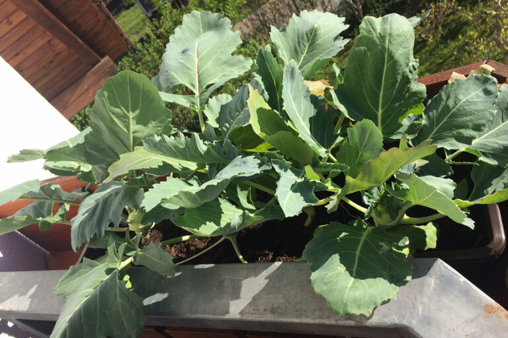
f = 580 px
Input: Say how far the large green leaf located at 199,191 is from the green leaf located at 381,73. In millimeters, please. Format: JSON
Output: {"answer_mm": 329}
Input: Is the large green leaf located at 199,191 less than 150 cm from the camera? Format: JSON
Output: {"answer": true}
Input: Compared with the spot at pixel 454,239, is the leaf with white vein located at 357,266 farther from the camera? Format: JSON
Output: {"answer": false}
